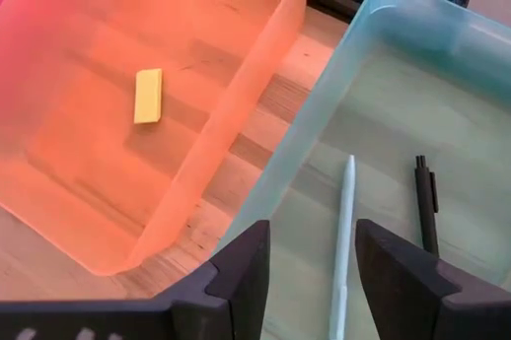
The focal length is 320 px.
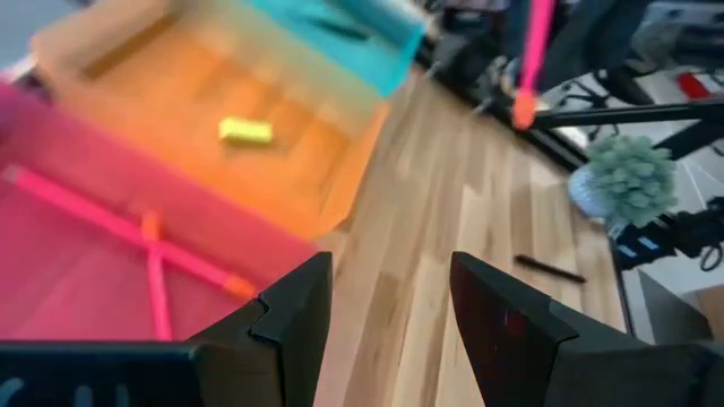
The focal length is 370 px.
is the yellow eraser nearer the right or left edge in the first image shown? Left.
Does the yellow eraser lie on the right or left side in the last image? Left.
